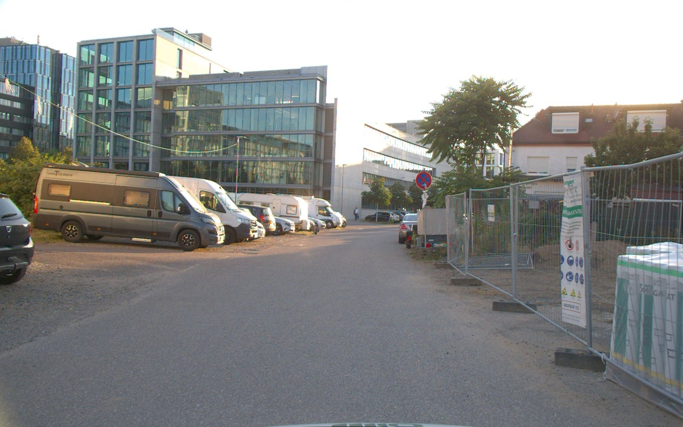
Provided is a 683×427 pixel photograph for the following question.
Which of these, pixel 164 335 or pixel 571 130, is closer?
pixel 164 335

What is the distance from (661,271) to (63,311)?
7.45 m

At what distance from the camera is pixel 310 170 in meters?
75.4

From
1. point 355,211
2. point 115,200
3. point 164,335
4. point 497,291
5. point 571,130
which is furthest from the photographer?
point 355,211

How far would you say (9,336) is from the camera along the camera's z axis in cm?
658

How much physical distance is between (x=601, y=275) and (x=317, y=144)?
72677 millimetres

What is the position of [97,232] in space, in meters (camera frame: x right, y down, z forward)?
(-8.66, 0.74, 19.90)

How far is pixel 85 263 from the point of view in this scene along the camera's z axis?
13412mm

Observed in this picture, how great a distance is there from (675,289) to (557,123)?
36214 millimetres

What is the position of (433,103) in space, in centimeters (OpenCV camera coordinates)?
(334, -393, 2230)

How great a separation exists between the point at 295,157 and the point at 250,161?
280 inches

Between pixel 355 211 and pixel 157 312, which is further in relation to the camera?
pixel 355 211

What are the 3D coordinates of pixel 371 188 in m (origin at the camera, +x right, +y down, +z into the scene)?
(3.19, -2.74, 75.28)

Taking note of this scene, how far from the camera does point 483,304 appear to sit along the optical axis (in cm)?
987

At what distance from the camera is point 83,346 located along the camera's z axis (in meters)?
6.37

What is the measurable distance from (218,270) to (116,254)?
3575 millimetres

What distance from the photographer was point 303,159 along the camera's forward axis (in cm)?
7625

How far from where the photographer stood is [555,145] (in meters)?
38.0

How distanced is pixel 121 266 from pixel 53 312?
5.49 meters

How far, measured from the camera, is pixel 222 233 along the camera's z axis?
20871mm

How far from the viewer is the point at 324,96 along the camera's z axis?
77.6 metres

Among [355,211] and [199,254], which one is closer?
[199,254]

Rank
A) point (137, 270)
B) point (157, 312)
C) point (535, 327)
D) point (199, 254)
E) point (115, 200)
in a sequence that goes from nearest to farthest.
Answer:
point (535, 327) < point (157, 312) < point (137, 270) < point (199, 254) < point (115, 200)
